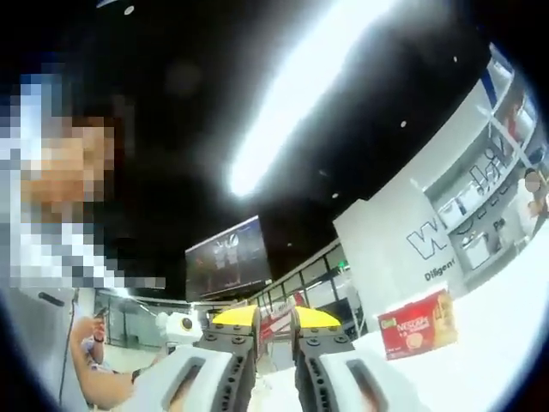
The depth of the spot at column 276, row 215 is 2.92 m.
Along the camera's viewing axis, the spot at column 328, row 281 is 4.05 m out.
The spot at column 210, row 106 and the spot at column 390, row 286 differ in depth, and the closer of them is the spot at column 210, row 106.
